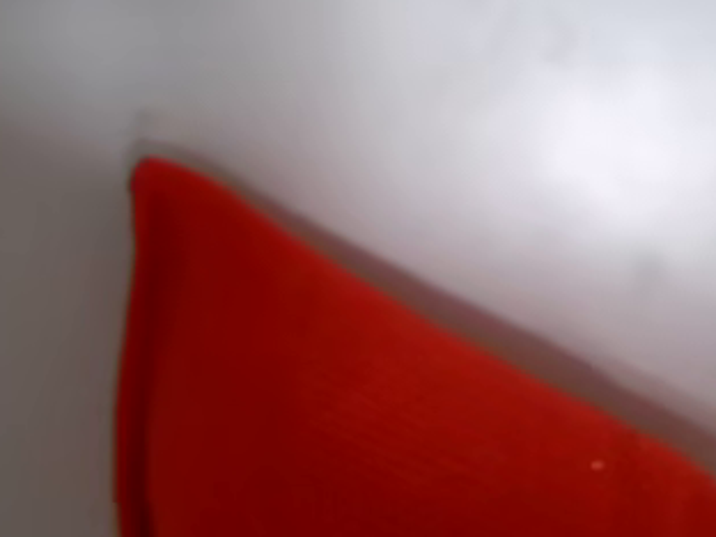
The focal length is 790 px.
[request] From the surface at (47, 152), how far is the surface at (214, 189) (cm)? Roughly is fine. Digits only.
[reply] 2
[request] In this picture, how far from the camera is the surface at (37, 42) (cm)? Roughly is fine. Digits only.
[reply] 10
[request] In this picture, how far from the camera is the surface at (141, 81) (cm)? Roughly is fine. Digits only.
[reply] 10
